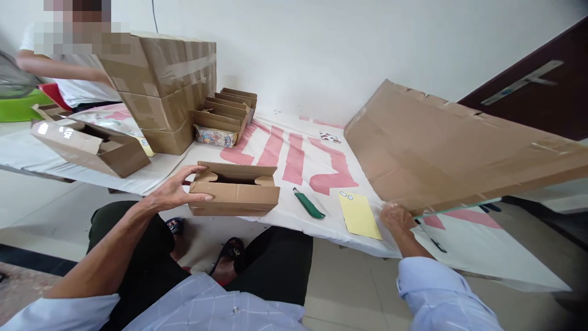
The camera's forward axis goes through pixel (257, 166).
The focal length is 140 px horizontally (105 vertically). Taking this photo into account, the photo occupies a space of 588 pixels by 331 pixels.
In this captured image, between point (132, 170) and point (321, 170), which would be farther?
point (321, 170)

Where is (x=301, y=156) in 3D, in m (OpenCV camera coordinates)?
(0.222, -0.067, 0.733)

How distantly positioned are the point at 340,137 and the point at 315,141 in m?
0.241

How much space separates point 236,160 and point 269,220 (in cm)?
34.0

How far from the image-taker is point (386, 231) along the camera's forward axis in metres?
0.491

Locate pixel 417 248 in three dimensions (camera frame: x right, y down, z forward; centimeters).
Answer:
(39.1, 26.5, 35.3)

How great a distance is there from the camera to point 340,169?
0.706m

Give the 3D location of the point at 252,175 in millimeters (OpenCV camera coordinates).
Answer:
(-13, 34, 397)

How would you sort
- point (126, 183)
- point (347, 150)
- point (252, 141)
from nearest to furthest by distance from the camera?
point (126, 183) → point (252, 141) → point (347, 150)

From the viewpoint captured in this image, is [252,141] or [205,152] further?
[252,141]

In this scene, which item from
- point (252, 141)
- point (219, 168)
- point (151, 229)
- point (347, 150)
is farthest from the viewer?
point (347, 150)

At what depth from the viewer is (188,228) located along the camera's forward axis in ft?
2.642

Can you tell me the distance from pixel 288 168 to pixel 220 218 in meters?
0.592

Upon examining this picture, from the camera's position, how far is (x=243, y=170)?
38.4 cm

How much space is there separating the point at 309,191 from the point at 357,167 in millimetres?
394

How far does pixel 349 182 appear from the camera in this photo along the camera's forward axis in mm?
650

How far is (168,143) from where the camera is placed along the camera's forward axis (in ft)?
1.736

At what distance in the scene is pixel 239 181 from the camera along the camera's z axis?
0.405 meters

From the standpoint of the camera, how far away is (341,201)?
562 mm

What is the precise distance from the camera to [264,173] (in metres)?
0.395

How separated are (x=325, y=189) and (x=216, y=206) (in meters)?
0.451

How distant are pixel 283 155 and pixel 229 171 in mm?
403

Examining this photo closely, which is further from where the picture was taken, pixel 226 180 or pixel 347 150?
pixel 347 150
